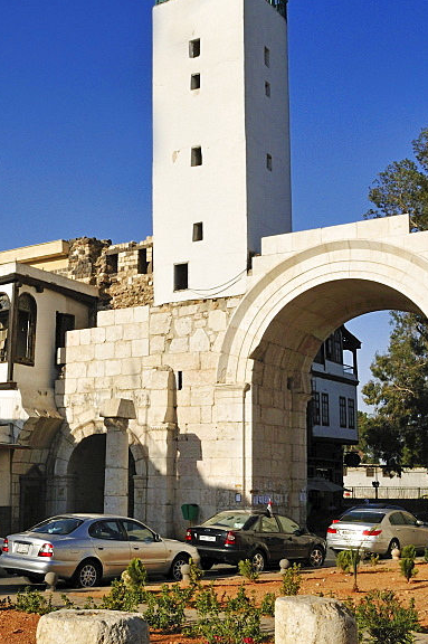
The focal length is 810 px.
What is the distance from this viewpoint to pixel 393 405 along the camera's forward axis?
38.1 m

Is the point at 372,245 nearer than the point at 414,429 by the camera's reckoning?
Yes

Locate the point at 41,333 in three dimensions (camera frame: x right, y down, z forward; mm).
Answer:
(-6039, 411, 27954)

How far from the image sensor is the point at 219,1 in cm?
2763

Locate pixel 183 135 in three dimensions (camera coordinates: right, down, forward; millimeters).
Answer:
(-1045, -6291, 27664)

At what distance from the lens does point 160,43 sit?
2879 cm

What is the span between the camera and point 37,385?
90.4 ft

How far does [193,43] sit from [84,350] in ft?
36.9

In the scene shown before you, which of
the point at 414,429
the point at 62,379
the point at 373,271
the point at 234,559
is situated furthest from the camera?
the point at 414,429

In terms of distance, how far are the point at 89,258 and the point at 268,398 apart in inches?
396

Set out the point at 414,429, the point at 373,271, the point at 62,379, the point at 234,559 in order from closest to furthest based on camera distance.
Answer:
the point at 234,559, the point at 373,271, the point at 62,379, the point at 414,429

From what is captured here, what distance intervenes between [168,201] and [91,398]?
23.6 ft

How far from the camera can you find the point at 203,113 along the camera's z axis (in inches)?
1076

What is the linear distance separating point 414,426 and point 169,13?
68.8ft

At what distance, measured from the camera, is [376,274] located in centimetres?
2377

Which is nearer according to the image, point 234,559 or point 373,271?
point 234,559

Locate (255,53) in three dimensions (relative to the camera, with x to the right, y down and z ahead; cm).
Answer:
(134, -892, 2745)

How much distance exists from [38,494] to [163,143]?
12.9 m

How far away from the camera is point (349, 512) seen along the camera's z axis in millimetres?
23442

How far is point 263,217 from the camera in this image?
26859mm

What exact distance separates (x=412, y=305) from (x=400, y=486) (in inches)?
1331

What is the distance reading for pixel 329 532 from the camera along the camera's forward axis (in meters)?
22.4

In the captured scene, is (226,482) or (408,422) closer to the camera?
(226,482)
